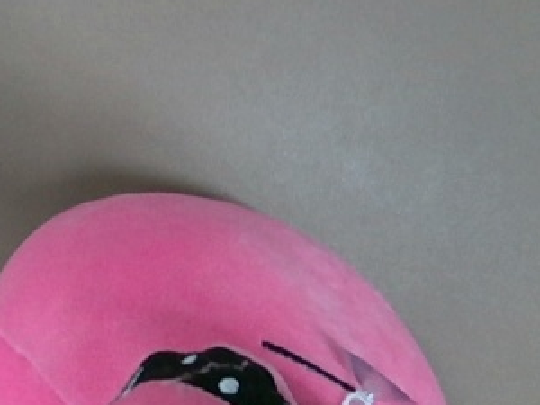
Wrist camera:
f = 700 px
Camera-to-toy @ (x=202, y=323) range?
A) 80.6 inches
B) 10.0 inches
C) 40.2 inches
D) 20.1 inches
B) 10.0 inches
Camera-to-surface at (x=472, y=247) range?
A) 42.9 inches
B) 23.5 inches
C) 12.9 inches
C) 12.9 inches
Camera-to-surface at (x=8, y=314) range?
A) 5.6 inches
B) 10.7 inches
B) 10.7 inches
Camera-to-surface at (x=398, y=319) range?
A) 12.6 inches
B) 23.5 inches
A) 12.6 inches
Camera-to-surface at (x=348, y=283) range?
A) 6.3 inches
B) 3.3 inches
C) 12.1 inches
C) 12.1 inches
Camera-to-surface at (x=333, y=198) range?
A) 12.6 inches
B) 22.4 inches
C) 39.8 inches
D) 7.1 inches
A) 12.6 inches
